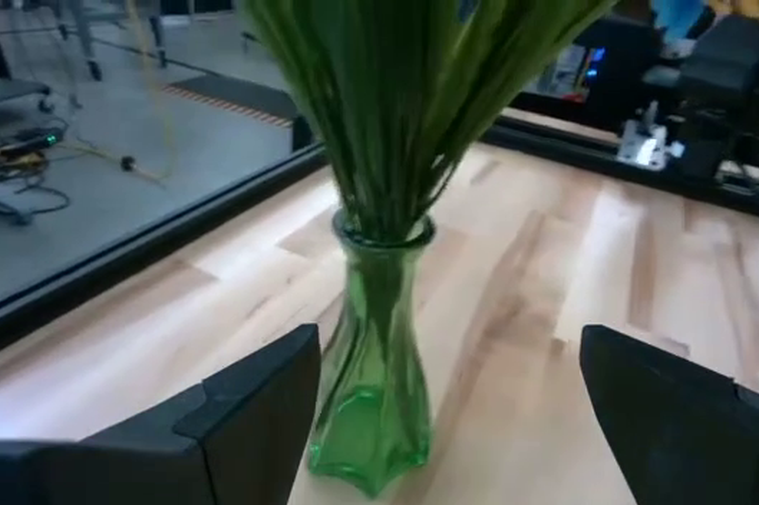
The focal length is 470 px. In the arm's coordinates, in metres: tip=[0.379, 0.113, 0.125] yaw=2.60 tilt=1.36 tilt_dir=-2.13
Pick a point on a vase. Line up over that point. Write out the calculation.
Vase: at (370, 435)
Going straight down, the gripper lands: below the picture
Gap right in the picture ~ -0.017 m
Gap up in the picture ~ 0.049 m
Picture right, in the arm's axes = (cos(yaw), sin(yaw)) = (cos(2.60), sin(2.60)) = (-0.857, 0.516)
Picture up, in the arm's axes = (-sin(yaw), cos(yaw)) = (-0.516, -0.857)
Move = gap right * picture right + gap up * picture up = -0.017 * (-0.857, 0.516) + 0.049 * (-0.516, -0.857) = (-0.011, -0.051) m
Goal = tip + move = (0.379, 0.113) + (-0.011, -0.051) = (0.368, 0.062) m
Distance to move = sqrt((-0.011)**2 + (-0.051)**2) = 0.052 m
Lined up to begin with (within 0.02 m)? 0.052 >= 0.02, so no
